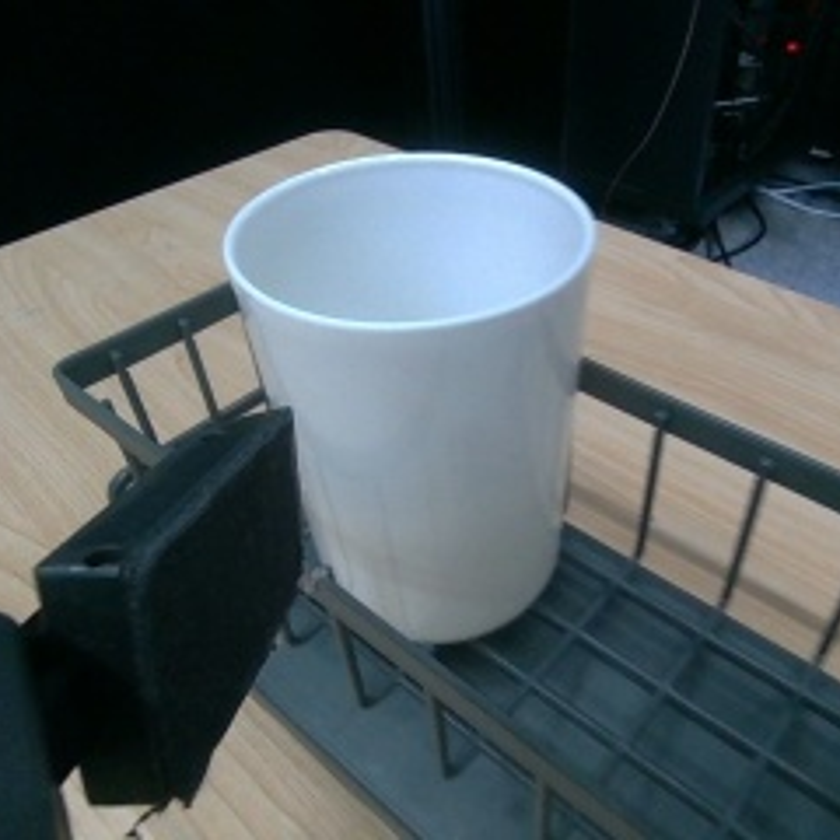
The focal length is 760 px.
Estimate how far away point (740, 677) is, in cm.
20.0
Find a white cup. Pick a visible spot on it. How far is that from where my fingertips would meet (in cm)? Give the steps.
Where the fingertips would meet: pixel (587, 463), depth ~ 11.2 cm
White cup: pixel (407, 257), depth ~ 19.0 cm
Ahead = object depth - fingertip depth = 19.0 - 11.2 = 7.8 cm
Right of the fingertips ~ -3.9 cm
Down from the fingertips ~ -4.7 cm
Total distance = sqrt(ahead**2 + right**2 + down**2) = sqrt(7.8**2 + (-3.9)**2 + (-4.7)**2) = 9.9 cm
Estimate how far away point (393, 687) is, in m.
0.215
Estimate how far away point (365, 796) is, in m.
0.200
